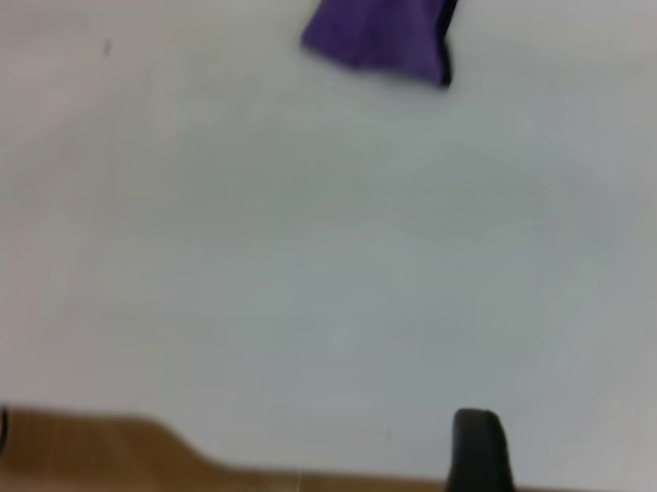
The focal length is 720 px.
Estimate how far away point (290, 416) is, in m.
0.440
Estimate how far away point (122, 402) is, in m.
0.442
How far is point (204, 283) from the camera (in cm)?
46.3
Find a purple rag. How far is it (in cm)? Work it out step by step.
Position in the image: (378, 18)
Opposite edges: (313, 17), (447, 28)
Apparent span = √((447 - 313)² + (28 - 17)²) = 134 px
Real span ≈ 9.4 cm
Distance from the camera = focal length × real span / apparent span = 720 × 9.4 / 134 = 50.5 cm
